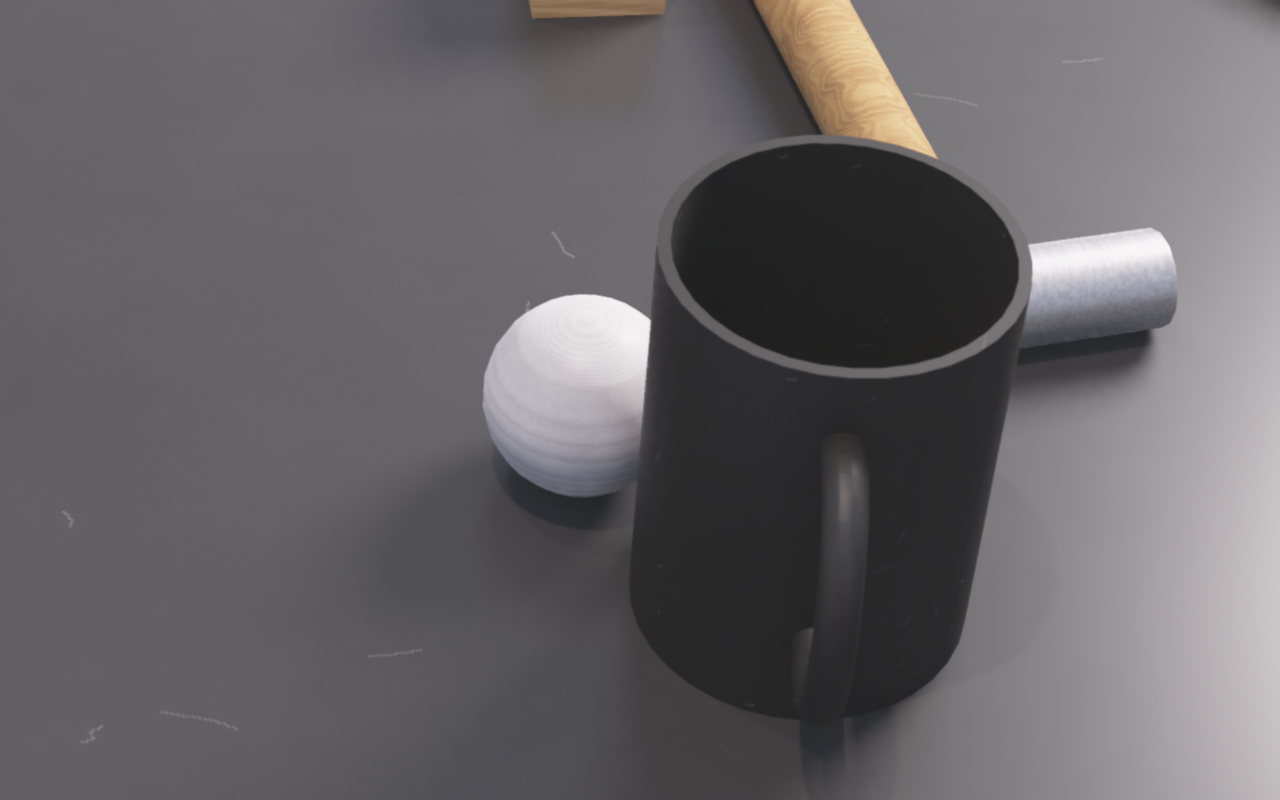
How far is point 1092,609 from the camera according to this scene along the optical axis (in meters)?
0.700

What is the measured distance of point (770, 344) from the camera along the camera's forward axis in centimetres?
69.3

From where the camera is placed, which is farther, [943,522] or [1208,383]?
[1208,383]

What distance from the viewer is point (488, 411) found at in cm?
70.1

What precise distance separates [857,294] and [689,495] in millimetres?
76

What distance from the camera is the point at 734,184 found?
651mm

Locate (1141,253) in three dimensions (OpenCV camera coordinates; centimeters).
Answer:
(13.3, -3.9, 76.0)

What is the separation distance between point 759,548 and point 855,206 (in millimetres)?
87

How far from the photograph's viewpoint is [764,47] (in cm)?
86.2

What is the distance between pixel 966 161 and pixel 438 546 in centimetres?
21.7

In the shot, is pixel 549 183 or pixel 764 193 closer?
pixel 764 193

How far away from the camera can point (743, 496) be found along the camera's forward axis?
626 millimetres

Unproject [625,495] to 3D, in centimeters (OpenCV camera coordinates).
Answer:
(-0.4, 2.4, 71.9)

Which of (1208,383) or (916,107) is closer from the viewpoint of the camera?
(1208,383)

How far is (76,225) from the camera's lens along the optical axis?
0.783m

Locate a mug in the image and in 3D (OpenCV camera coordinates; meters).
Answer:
[817, 434], at (0.037, 0.007, 0.607)

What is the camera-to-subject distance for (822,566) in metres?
0.593

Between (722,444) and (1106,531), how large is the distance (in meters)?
0.143
